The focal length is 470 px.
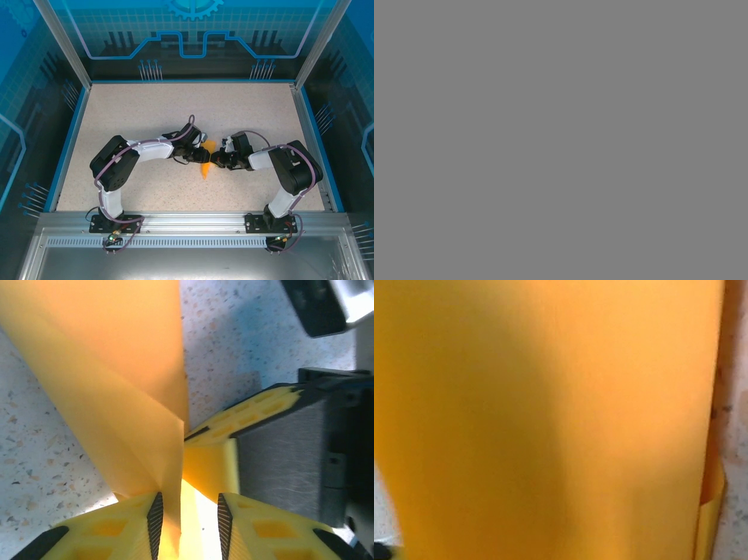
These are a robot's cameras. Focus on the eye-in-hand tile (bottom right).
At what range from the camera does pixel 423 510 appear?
10.3 centimetres

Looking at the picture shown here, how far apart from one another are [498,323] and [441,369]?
0.057ft

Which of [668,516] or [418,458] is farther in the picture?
[418,458]

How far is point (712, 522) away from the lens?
6.8cm

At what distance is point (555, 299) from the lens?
0.260ft

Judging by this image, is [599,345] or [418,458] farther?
[418,458]

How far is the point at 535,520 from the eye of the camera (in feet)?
0.310

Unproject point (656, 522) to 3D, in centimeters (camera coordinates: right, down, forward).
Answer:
(1.6, 1.7, 7.4)

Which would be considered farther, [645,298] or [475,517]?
[475,517]

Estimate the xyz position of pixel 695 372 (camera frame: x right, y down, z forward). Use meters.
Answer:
(0.019, -0.007, 0.065)

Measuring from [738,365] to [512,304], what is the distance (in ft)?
0.137

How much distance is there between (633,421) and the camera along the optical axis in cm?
7.4

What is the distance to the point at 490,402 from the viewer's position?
94 millimetres

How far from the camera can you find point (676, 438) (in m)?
0.069

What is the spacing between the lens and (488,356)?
0.302 ft

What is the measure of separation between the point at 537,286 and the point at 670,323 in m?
0.026

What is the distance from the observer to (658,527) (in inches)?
2.92

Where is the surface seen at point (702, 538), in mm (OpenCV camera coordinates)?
(22, 18, 69)
